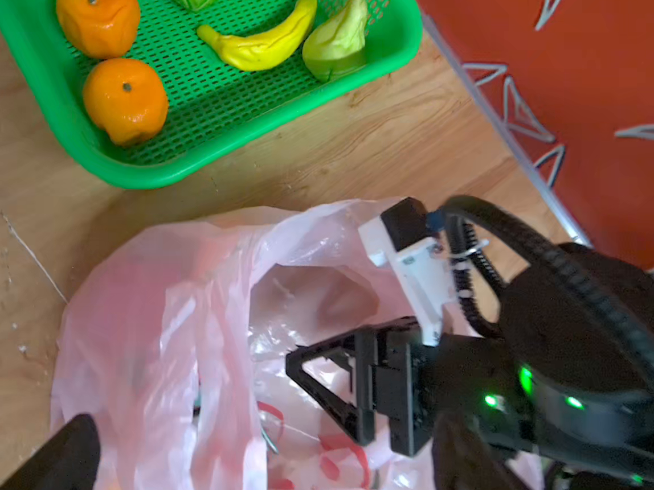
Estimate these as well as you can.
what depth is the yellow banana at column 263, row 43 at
Roughly 394 millimetres.

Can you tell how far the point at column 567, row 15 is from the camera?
Roughly 518 millimetres.

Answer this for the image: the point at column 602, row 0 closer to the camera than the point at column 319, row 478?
No.

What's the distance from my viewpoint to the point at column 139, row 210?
Roughly 342 millimetres.

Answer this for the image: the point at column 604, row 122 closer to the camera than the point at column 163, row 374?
No.

